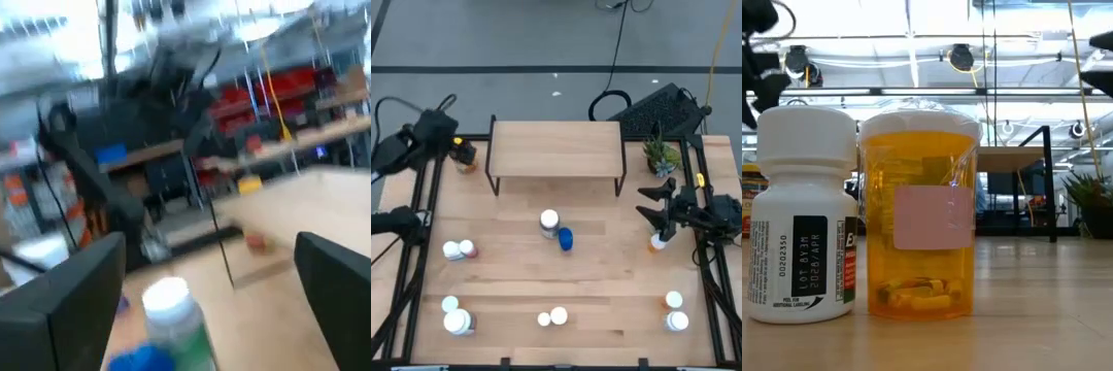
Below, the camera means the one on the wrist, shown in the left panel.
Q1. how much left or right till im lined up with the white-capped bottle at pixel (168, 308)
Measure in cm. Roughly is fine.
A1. left 2 cm

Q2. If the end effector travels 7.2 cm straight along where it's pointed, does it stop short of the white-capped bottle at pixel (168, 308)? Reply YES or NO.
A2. YES

